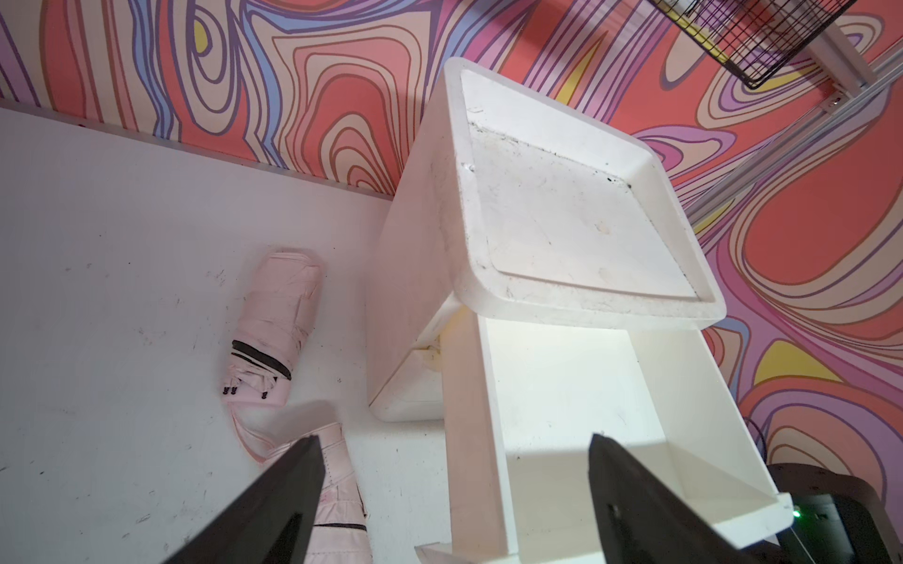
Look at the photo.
The TCP must translate sideways to align with the pink umbrella located at (273,322), by 182 millimetres left.
The left/right displacement of the open drawer located at (471,390) relative to the tool tip is 10 millimetres right.
Relative to the camera, the open drawer located at (471,390) sits at a depth of 176 millimetres.
